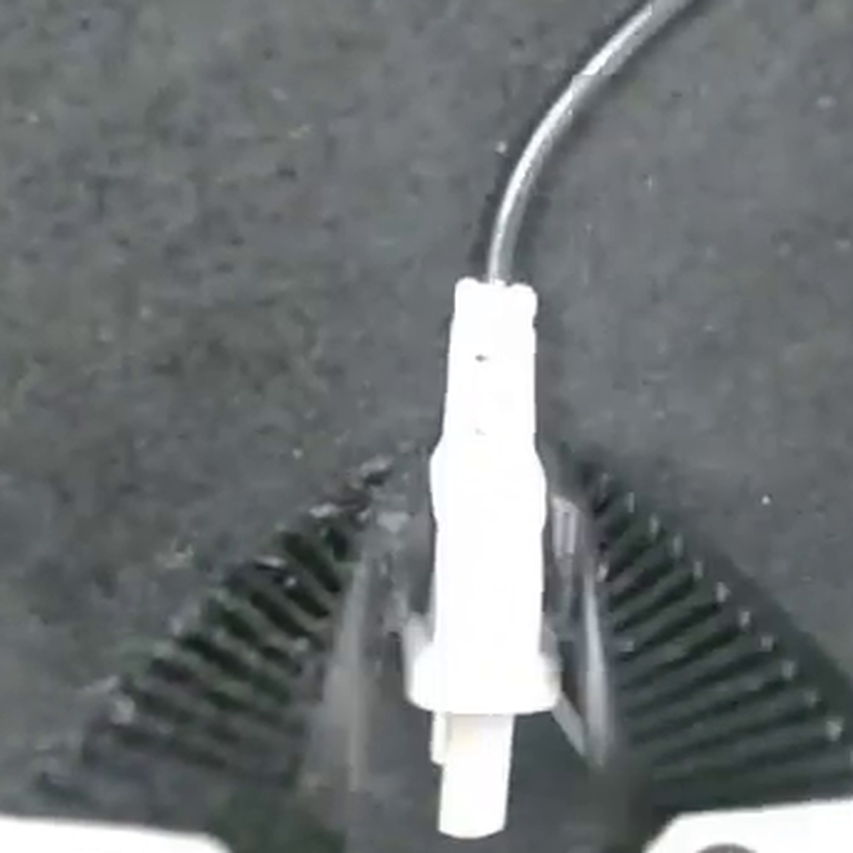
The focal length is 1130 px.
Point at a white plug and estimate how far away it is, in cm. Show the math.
Position in the image: (478, 657)
Edge pixels: (458, 285), (491, 831)
Span in pixels = √((491 − 458)² + (831 − 285)²) = 547 px
True span ≈ 5.6 cm
Depth = focal length × true span ÷ span in pixels = 1130 × 5.6 ÷ 547 = 11.6 cm
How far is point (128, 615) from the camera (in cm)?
12.4
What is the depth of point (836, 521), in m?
0.131
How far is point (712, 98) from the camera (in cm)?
10.9
